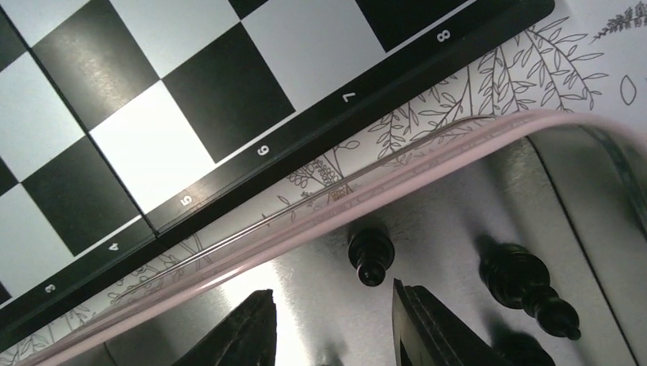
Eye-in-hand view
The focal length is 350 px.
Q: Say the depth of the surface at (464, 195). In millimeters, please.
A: About 117 mm.
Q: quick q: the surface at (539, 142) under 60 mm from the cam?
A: No.
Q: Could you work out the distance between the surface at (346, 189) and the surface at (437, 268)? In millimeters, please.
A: About 42 mm.
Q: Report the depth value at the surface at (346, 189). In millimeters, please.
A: About 121 mm.
